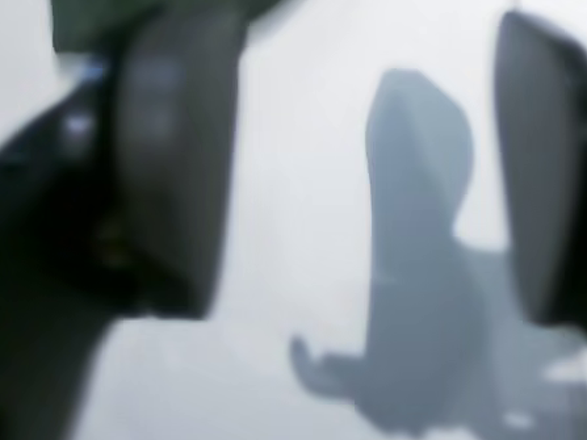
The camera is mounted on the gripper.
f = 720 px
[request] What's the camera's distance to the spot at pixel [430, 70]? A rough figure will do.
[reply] About 18 cm.
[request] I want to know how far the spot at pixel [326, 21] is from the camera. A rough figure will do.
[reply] It's about 19 cm away.
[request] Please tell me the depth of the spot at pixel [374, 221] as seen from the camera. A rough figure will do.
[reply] Around 20 cm.
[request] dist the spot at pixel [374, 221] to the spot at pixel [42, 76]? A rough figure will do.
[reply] Best guess: 13 cm.
